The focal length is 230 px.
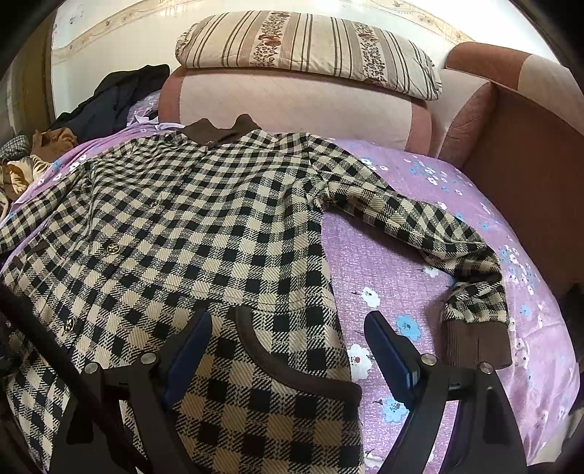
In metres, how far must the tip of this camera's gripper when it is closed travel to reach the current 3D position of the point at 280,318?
0.03

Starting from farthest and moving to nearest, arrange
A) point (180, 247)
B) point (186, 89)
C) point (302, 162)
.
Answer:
point (186, 89) > point (302, 162) > point (180, 247)

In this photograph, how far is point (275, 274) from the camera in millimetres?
187

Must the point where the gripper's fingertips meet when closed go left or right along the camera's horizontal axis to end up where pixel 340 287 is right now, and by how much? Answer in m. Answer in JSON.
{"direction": "right", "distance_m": 0.046}

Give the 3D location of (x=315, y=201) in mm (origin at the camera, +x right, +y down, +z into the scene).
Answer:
(31, -56, 248)

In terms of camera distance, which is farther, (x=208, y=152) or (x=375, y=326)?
(x=208, y=152)

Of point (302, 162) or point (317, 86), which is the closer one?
point (302, 162)

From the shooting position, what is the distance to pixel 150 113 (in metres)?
0.50

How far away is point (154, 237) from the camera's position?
204 millimetres

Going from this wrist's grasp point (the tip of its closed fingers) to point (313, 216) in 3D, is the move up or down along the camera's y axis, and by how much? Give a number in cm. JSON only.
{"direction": "up", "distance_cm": 6.9}

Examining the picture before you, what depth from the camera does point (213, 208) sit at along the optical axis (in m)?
0.25

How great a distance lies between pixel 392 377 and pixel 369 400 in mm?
72

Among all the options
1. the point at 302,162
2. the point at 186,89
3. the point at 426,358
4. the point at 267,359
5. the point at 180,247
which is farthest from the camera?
the point at 186,89

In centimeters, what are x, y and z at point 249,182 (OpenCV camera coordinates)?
(-4.7, -8.3, 26.4)

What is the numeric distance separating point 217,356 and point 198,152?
0.33m

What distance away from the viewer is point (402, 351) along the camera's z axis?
0.08 m

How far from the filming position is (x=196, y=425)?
0.09m

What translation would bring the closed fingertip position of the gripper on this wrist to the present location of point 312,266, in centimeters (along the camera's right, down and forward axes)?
(1.8, -2.4, 4.3)

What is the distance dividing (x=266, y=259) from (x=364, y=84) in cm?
54.2

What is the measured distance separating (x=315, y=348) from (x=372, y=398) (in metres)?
0.06

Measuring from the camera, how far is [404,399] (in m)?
0.06

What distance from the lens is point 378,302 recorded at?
0.608 feet

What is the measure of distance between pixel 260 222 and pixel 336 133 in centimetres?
41.8

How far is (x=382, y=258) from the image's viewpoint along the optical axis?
225mm

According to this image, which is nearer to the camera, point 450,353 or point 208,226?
point 450,353

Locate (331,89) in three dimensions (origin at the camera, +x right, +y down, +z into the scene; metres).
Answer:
(0.110, -0.403, 0.447)

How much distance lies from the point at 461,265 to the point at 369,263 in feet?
0.39
